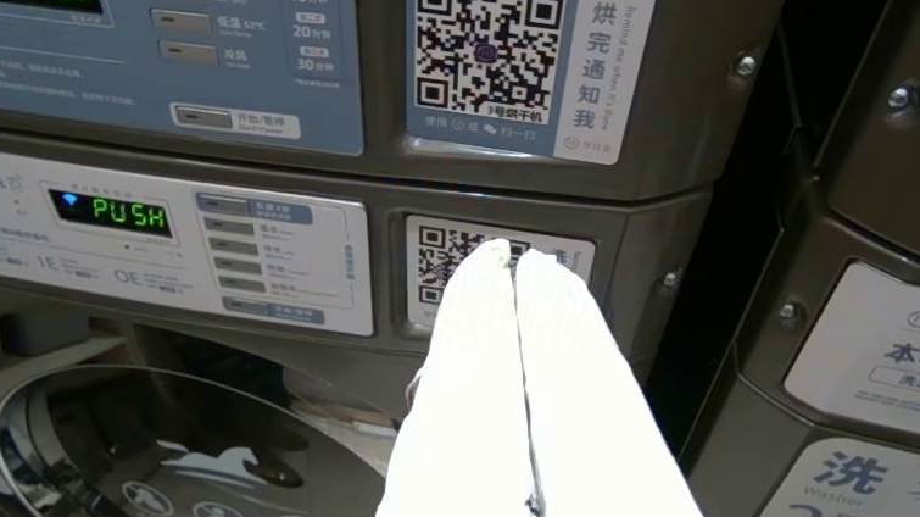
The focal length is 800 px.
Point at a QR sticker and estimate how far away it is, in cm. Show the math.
Position in the image: (490, 24)
Edges: (415, 41), (558, 59)
Apparent span = √((558 − 415)² + (59 − 41)²) = 144 px
Physical span ≈ 6.0 cm
Distance from the camera = focal length × physical span ÷ apparent span = 800 × 6.0 ÷ 144 = 33.3 cm
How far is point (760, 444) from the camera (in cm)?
50.5
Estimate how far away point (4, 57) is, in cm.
37.3
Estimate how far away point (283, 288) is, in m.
0.46
